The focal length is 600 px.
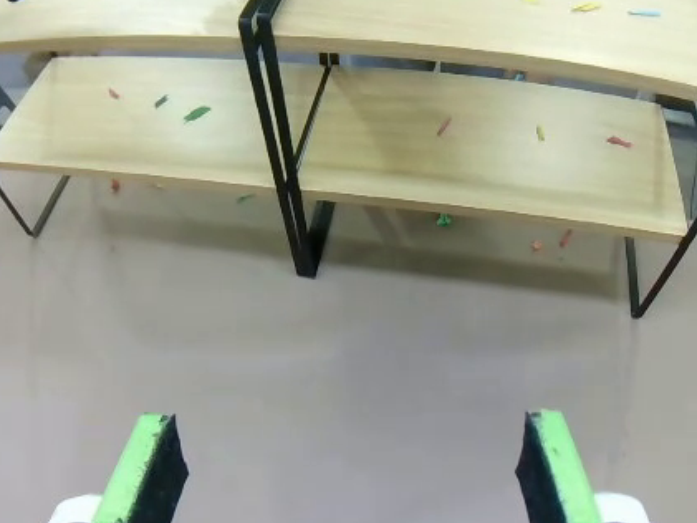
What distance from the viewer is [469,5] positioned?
43.9 cm

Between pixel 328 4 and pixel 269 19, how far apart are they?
0.057 m

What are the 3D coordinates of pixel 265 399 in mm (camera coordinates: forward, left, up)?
(633, 90, -150)

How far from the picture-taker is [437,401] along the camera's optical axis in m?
0.621

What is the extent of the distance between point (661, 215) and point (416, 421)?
32.9 centimetres

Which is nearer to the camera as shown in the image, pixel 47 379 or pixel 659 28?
pixel 659 28

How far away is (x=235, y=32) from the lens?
43.7 cm

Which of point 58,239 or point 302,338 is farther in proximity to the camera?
point 58,239

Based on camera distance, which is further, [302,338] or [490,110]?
[302,338]

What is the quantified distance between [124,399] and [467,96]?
0.516m

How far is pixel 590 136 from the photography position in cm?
59.9

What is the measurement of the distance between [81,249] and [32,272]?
8.0 centimetres

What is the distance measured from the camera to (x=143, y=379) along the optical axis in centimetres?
65.1

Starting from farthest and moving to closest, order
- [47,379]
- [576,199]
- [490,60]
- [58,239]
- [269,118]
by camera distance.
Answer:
1. [58,239]
2. [47,379]
3. [576,199]
4. [269,118]
5. [490,60]

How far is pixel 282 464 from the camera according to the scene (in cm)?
59.3

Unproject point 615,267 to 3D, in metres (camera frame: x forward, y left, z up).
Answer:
(0.694, -0.332, -0.007)

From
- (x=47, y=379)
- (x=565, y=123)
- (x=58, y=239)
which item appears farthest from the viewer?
(x=58, y=239)

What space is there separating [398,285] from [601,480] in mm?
322

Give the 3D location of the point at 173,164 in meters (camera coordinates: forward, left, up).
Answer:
(0.610, 0.186, 0.103)

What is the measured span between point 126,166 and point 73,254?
0.695ft

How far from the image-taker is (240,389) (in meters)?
0.641

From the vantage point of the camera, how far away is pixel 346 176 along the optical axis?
584 mm

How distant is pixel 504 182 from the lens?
1.867 feet
